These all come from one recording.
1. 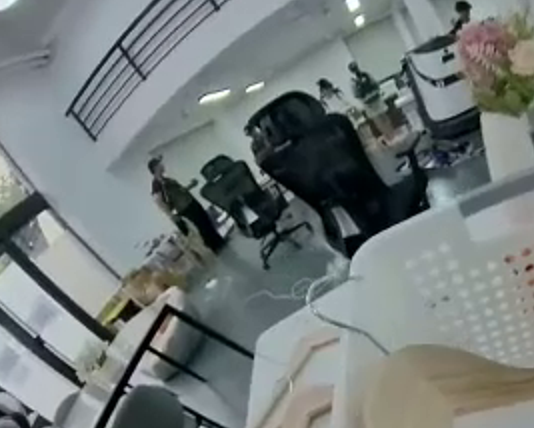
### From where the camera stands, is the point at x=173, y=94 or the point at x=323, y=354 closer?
the point at x=323, y=354

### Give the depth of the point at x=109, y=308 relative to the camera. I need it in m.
about 4.63 meters

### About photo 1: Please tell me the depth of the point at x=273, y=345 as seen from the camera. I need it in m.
about 0.60 meters

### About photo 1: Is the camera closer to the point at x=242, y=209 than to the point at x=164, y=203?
yes

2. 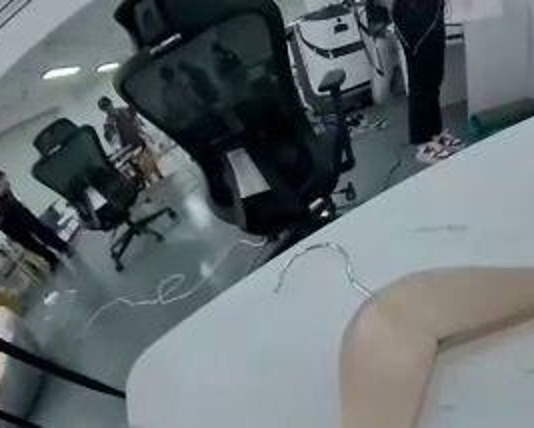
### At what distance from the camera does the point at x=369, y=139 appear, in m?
about 2.40 meters

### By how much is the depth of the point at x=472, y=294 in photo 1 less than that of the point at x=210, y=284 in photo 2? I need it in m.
1.49 meters

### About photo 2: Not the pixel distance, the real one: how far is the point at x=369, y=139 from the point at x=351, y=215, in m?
about 2.38 meters

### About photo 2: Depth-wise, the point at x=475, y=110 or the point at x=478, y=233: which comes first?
the point at x=478, y=233

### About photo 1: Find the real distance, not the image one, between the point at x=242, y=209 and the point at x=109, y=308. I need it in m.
about 3.11 meters

